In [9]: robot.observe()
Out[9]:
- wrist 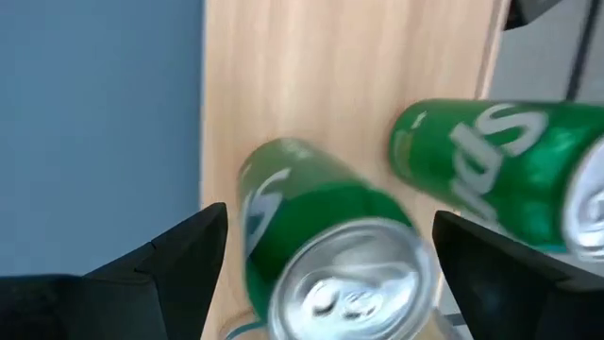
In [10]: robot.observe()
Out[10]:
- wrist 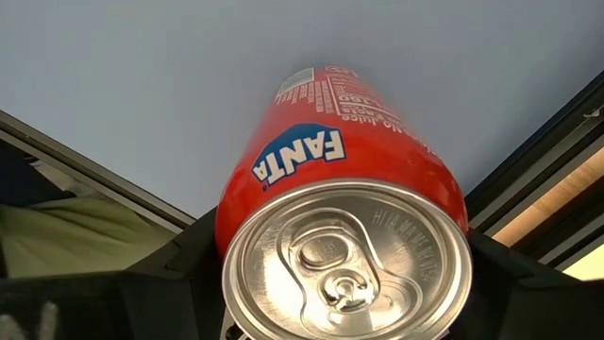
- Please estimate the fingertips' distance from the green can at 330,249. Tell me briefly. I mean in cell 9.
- It's 15 millimetres.
